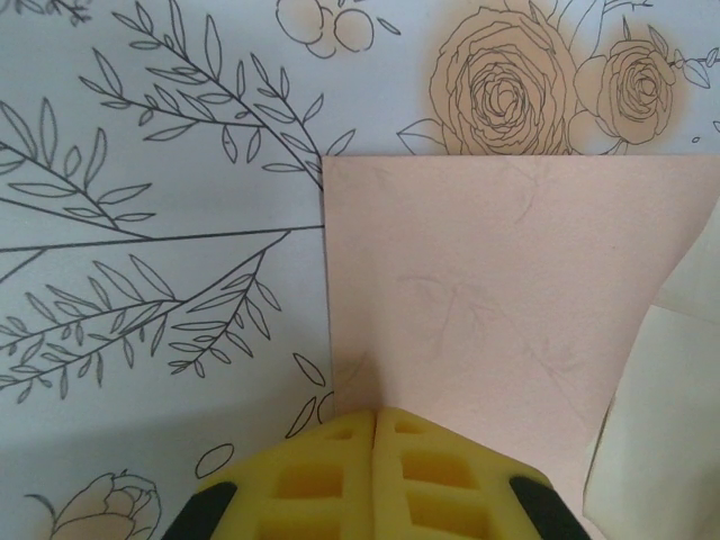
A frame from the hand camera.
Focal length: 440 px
**Depth estimate for point (518, 99), please. (in m)**
0.099m

**How far away from the viewer does point (545, 217) sit (m)?**
0.104m

**Measure how much further back the letter at (495, 293) is relative to the flowered table at (135, 113). (in m)**
0.028m

**In this picture, how far from the camera is point (99, 41) (m)?**
0.070m

